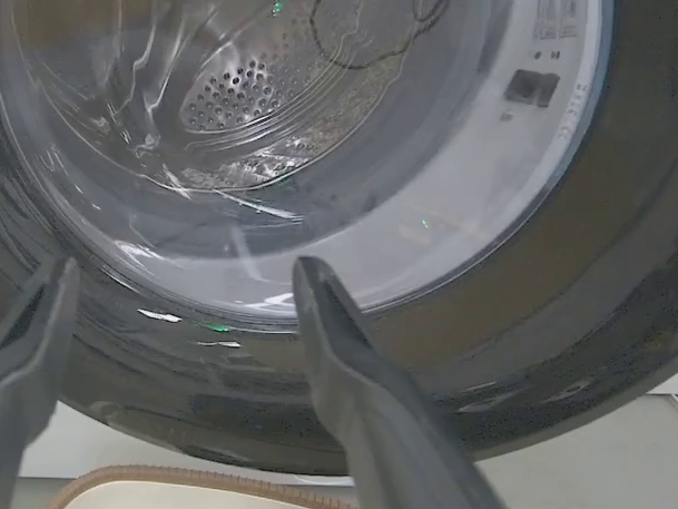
**distance from camera to point (352, 201)? Tell me briefly.**
In this image, the depth of point (352, 201) is roughly 16.9 in.

**Would you say point (89, 15) lies more than 25 in from where the camera is? Write 1 for yes and 0 for no.**
0

**What's the straight distance from point (130, 66) over to point (352, 201)? Tell me briefly.**
The 3D distance between point (130, 66) and point (352, 201) comes to 7.5 in.

**Point (642, 432): less than 20 in from camera? Write 1 for yes and 0 for no.**
0

